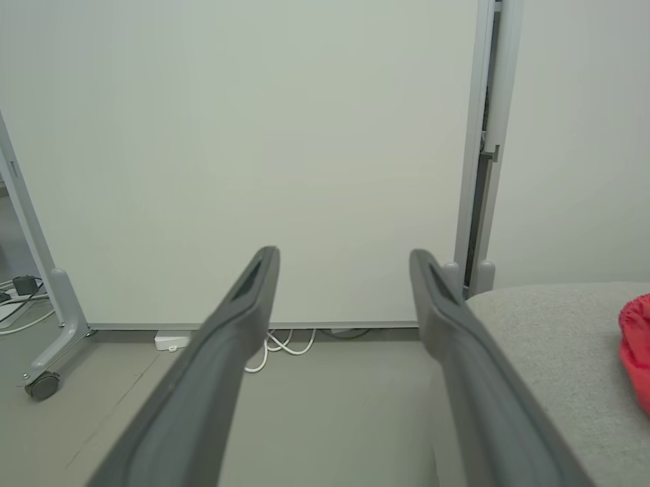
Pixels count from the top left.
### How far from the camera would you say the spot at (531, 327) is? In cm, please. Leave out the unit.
35.9

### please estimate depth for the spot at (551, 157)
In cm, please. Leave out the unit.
62.9

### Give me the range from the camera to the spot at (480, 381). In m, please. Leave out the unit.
0.063

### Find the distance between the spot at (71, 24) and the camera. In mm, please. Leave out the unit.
621

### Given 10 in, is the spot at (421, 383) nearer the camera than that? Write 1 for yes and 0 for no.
0

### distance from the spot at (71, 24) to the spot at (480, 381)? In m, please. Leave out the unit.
0.872

